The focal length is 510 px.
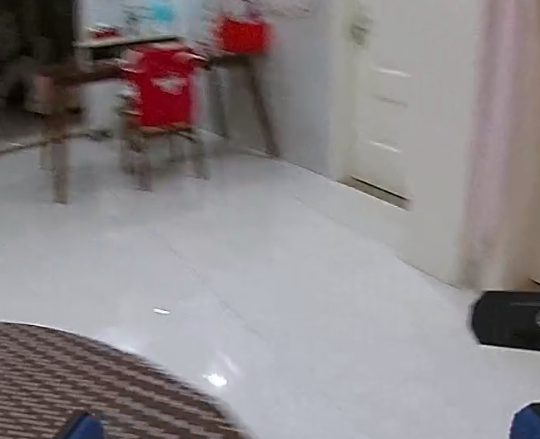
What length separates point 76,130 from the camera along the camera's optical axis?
4.614m

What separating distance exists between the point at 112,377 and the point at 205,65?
3.044m

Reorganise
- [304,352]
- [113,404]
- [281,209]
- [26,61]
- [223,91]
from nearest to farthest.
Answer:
[113,404] → [304,352] → [281,209] → [223,91] → [26,61]

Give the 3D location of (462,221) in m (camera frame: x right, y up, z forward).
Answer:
(0.694, 0.001, 1.770)

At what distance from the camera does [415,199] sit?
6.429 ft

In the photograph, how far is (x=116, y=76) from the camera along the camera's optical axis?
294.1 cm

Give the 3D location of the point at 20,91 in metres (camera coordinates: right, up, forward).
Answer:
(-2.604, 1.383, 4.798)

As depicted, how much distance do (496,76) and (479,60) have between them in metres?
0.075

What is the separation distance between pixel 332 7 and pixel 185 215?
1439 mm

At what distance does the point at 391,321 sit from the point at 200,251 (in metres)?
0.945

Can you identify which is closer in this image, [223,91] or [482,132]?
[482,132]

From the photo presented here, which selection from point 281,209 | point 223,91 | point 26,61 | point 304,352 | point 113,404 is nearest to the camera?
point 113,404

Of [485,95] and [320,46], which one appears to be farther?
[320,46]

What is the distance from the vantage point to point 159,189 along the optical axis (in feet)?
10.075

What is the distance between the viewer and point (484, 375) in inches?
54.76

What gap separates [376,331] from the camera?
1.644 metres

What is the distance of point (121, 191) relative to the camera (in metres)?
3.086

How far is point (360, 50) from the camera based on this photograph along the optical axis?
9.207 feet

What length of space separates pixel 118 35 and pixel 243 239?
10.146 ft

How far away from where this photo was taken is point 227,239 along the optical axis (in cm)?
236.3

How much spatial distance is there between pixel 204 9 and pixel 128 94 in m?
0.980

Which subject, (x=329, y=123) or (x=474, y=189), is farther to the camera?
(x=329, y=123)

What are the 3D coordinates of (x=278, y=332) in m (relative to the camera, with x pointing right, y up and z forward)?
(0.026, -0.370, 1.664)
